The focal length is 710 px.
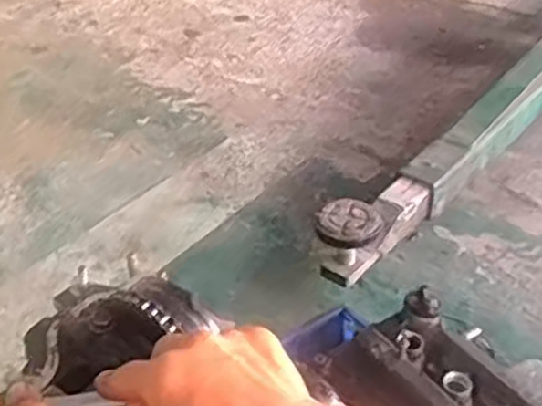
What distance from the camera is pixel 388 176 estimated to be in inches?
61.11

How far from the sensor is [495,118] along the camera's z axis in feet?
5.16

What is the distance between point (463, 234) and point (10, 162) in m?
1.02

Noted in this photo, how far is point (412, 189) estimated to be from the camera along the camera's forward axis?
1373 millimetres

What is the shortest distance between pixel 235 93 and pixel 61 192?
653 millimetres

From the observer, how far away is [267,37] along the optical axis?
227.8 cm

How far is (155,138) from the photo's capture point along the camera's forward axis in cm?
175.4

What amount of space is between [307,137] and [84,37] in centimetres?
91.8

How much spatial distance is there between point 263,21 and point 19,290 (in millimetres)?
1406

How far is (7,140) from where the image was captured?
1669mm

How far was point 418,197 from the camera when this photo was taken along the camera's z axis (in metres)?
1.37

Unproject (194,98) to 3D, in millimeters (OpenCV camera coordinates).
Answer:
(-201, -275, 1873)

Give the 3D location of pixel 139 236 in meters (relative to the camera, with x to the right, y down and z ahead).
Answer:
(-0.241, 0.061, 1.305)

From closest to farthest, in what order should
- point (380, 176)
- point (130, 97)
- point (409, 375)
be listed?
1. point (409, 375)
2. point (380, 176)
3. point (130, 97)

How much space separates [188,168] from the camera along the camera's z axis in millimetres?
1676

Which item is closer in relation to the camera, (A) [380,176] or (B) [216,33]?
(A) [380,176]

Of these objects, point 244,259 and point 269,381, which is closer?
point 269,381

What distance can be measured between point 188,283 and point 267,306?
14.5 centimetres

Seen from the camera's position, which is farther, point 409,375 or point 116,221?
point 116,221

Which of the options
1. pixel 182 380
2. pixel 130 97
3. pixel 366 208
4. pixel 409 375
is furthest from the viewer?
pixel 130 97

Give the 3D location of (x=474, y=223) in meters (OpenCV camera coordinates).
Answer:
(0.411, 0.042, 1.460)

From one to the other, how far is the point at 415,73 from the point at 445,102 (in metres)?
0.23

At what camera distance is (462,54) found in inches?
83.44
